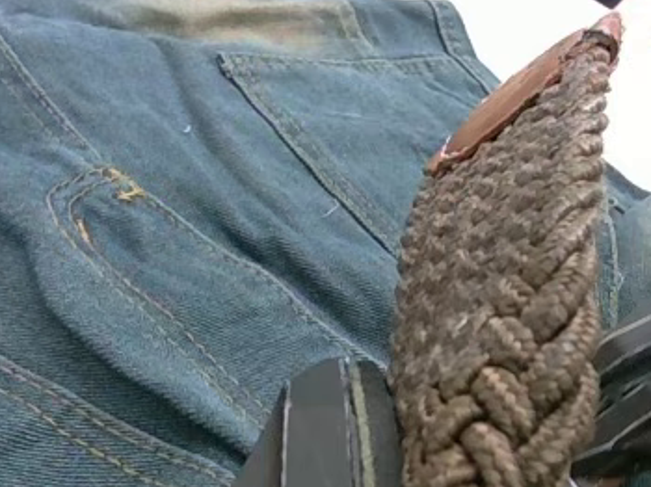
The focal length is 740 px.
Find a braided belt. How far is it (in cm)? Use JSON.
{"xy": [499, 372], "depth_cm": 6.3}
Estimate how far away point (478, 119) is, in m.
0.092
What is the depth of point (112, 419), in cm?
18.4
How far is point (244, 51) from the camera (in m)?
0.362
